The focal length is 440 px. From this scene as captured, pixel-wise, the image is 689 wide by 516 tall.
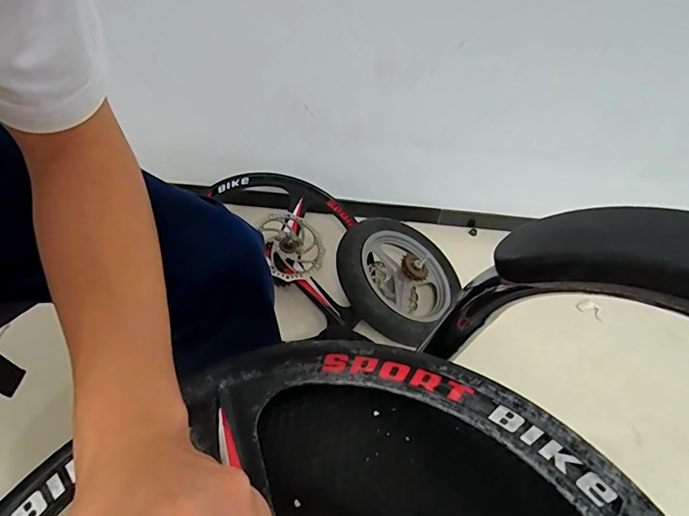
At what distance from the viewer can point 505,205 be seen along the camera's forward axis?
3.540 ft

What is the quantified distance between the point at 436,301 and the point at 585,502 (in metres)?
0.712

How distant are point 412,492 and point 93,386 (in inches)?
8.12

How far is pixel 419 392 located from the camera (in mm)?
303

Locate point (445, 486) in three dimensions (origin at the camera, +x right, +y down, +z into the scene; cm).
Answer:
(6.9, 15.6, 29.7)

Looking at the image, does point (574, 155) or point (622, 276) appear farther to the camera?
point (574, 155)

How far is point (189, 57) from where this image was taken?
96.1 cm

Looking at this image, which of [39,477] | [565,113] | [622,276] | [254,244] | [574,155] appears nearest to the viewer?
[622,276]

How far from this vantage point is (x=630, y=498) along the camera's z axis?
23.0 centimetres

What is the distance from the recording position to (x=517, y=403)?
276 mm

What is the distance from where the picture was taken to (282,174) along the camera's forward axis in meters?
1.011

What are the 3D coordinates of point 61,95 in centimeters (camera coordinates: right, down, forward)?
(-17.1, -9.8, 26.3)

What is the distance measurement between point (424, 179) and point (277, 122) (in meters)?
0.363

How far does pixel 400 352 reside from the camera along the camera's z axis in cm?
31.5

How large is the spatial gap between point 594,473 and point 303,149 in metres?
0.875

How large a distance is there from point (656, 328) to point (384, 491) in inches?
38.59

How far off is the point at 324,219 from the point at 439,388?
806 mm

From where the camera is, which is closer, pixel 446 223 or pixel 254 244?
pixel 254 244

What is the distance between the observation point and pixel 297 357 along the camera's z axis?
13.00 inches

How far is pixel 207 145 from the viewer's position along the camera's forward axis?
1034mm

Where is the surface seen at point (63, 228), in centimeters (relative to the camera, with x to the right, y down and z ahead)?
(-17.7, -1.9, 27.4)

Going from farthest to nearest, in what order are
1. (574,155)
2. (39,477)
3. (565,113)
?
(574,155) → (565,113) → (39,477)

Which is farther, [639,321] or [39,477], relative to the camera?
[639,321]
